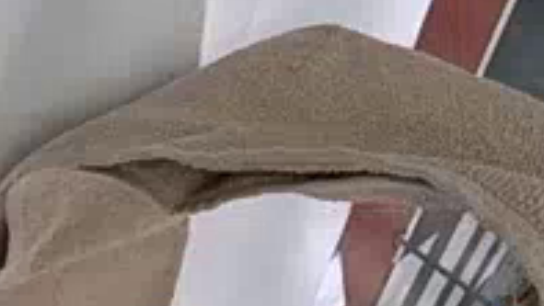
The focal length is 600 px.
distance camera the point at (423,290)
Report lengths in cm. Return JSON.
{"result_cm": 506.7}
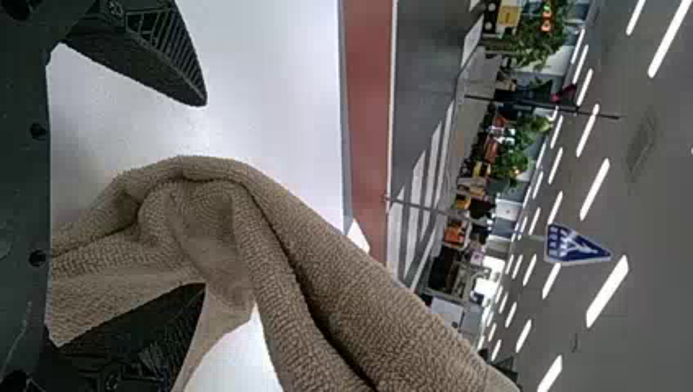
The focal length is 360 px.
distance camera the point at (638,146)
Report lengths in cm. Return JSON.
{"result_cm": 481.4}
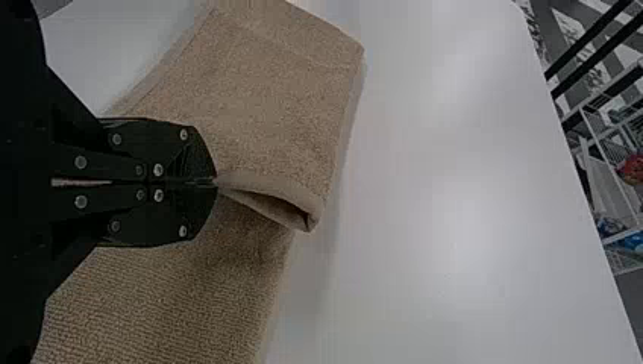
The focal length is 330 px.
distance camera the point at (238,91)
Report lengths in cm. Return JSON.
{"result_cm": 31.3}
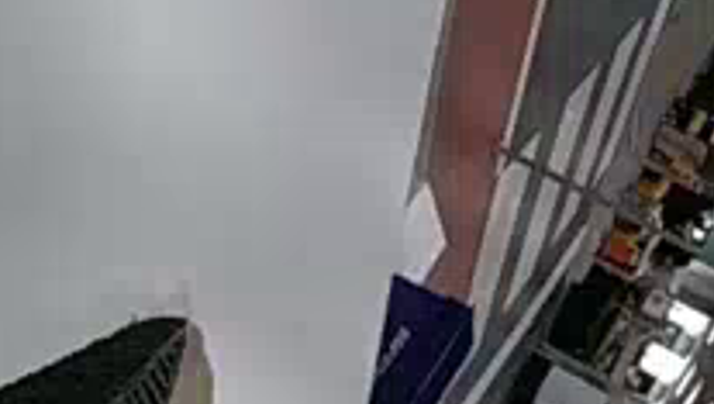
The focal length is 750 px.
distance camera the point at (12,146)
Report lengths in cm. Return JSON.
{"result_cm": 30.3}
